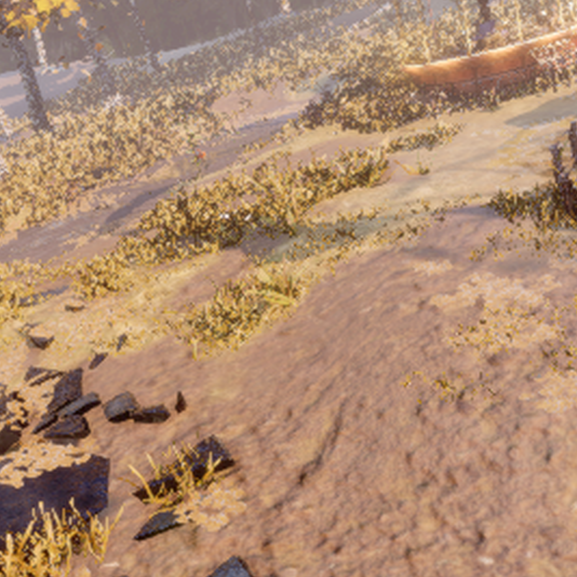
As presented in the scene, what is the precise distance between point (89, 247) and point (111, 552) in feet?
42.8

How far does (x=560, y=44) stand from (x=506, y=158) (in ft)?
41.0

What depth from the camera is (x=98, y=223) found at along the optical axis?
80.4ft

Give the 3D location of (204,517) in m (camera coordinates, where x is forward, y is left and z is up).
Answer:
(6.93, 0.83, -2.28)

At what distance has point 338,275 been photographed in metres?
11.9

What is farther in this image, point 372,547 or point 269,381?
point 269,381

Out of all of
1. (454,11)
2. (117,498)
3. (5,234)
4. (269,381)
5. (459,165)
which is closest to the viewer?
(117,498)

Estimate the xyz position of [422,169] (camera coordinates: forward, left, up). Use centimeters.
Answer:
(1666, -328, 289)

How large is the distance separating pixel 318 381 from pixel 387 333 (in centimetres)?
109

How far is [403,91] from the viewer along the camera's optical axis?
29404 millimetres

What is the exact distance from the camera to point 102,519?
24.3ft

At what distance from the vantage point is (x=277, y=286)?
1181 cm

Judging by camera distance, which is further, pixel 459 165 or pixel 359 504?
pixel 459 165

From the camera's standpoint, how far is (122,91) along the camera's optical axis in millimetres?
75559

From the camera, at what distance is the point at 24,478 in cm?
836

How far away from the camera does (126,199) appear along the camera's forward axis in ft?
90.7

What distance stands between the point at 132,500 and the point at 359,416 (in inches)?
104

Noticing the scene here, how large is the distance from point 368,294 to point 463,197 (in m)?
4.70

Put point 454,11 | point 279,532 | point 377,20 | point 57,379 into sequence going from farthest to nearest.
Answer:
point 377,20, point 454,11, point 57,379, point 279,532

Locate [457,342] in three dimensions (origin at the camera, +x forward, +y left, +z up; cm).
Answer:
(814, -201, -64)

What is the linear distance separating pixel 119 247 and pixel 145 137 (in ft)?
77.7

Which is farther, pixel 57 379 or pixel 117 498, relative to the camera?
pixel 57 379

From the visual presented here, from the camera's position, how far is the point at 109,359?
11570mm
